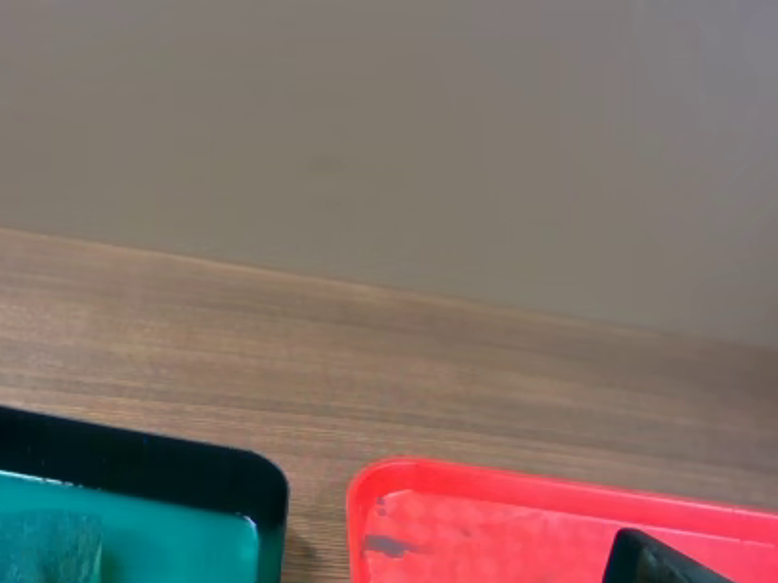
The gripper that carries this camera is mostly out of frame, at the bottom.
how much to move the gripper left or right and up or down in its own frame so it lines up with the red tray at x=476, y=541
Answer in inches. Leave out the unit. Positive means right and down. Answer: (3.9, 6.9)
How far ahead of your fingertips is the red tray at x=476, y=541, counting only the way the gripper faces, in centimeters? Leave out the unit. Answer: 18.9
